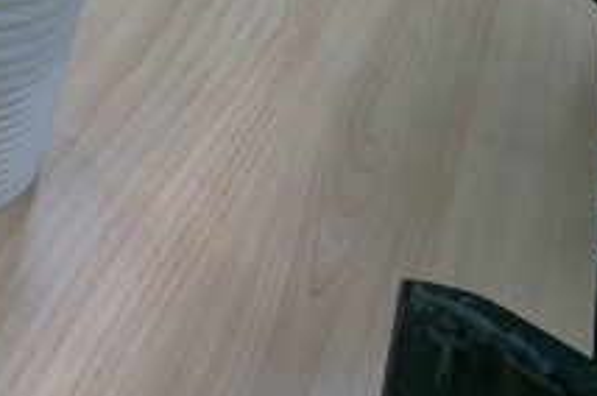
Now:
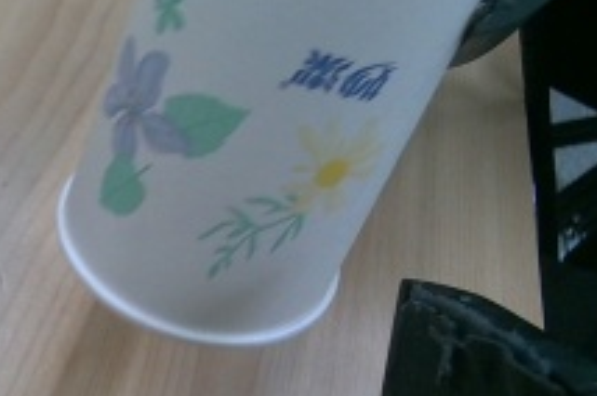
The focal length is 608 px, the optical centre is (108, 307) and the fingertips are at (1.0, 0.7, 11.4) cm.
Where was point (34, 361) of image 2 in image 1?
[132, 307]
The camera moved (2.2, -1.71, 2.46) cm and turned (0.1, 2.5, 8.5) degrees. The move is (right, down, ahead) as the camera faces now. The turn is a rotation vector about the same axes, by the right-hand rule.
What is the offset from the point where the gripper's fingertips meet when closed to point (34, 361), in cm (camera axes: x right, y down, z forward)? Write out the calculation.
Match in image 1: (132, 307)
Lens distortion: small
Without the rotation = (132, 307) rotated by (-0.1, -2.5, -8.5) degrees = (105, 306)
Shift in x = 105 - 34 = 71 px
Pixels from centre = 105 - 108 = -3 px
Depth = (focal length · move right - pixels from centre · move ahead) / shift = (608 · 2.2 - (-3) · 2.46) / 71 = (1337.6 - (-7.38)) / 71 = 1344.98 / 71 = 18.9 cm
Right of the camera = (x - centre x) · depth / focal length = (34 - 108) · 18.9 / 608 = -2.3 cm
Down from the camera = (y - centre y) · depth / focal length = (361 - 307) · 18.9 / 608 = 1.7 cm
Offset = (right, down, depth) - fingertips = (-2.3, 1.7, 18.9) - (1.0, 0.7, 11.4) = (-3.3, 1.0, 7.5) cm
Would closing now pinch that exact spot? no
